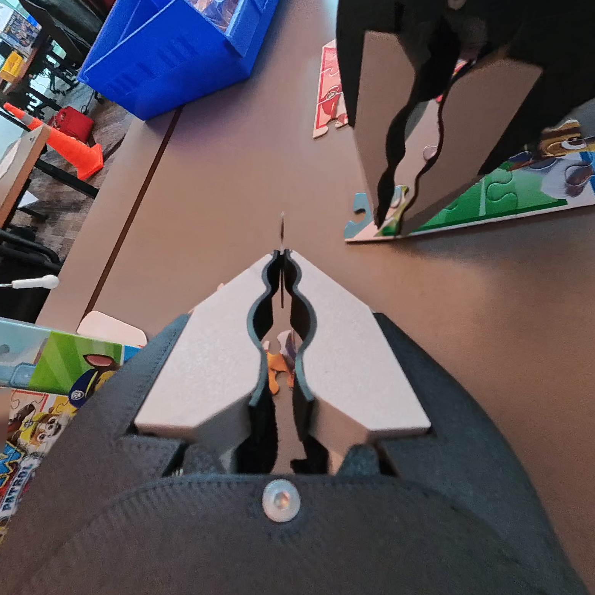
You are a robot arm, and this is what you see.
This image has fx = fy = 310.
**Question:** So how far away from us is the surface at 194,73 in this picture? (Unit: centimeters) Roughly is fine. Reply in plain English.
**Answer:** The surface at 194,73 appears at a camera distance of 37 cm.

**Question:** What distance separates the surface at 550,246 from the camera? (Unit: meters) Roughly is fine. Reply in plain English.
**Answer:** The distance between the lens and the surface at 550,246 is 0.16 m.

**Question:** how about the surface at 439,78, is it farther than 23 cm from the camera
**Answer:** no

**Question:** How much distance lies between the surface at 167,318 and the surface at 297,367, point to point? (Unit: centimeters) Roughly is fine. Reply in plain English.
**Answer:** The segment joining the surface at 167,318 and the surface at 297,367 has a length of 26 cm.

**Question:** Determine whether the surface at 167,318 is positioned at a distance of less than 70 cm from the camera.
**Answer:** yes

